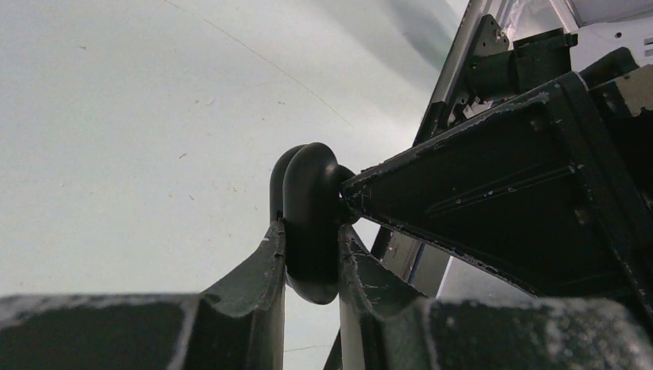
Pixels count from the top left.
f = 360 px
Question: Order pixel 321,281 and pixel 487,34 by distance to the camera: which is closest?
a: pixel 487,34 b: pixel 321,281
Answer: b

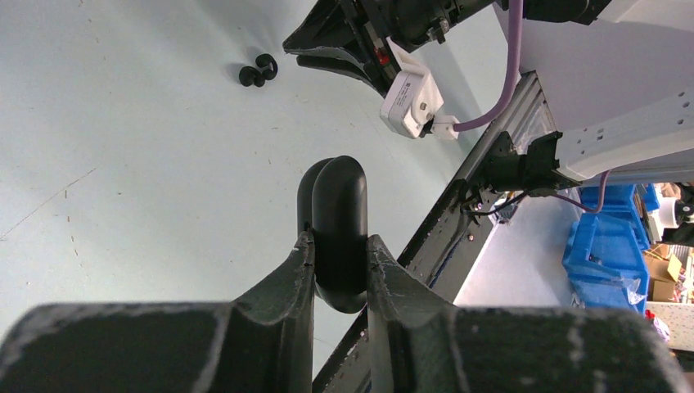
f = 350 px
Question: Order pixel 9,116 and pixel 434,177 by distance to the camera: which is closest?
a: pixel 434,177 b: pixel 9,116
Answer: b

